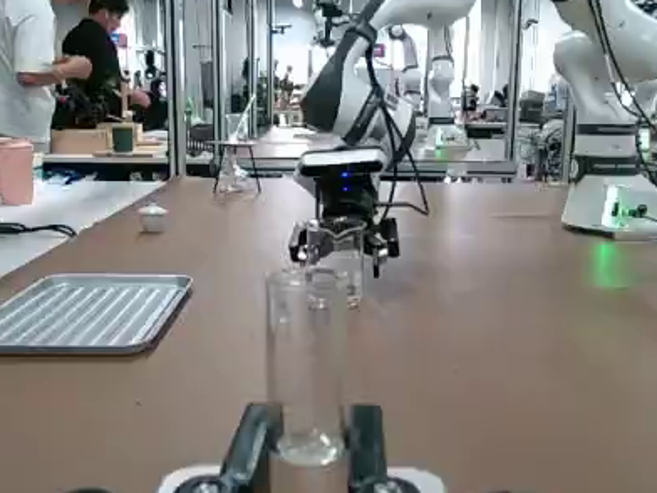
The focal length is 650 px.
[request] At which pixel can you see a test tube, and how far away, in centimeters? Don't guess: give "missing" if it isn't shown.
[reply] (310, 359), 14 centimeters
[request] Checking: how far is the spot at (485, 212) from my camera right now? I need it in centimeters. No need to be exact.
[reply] 143 centimeters
